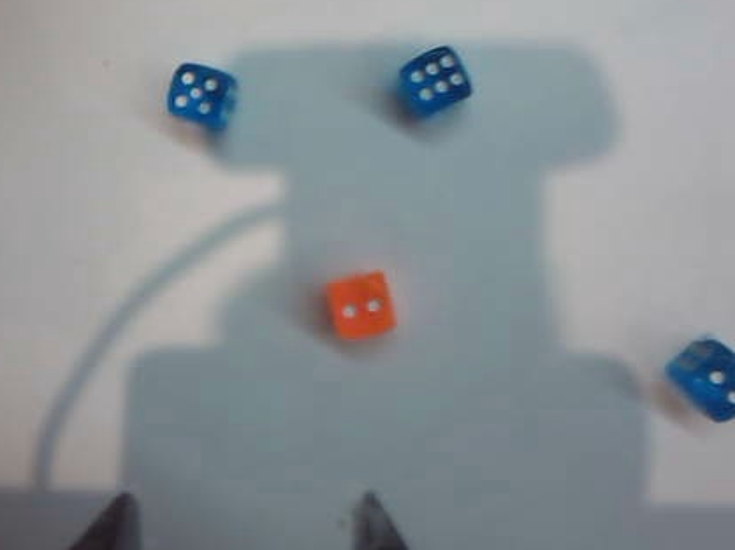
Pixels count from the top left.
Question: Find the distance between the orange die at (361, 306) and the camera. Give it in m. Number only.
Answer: 0.159

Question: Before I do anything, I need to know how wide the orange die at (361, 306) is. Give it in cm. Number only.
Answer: 1.3

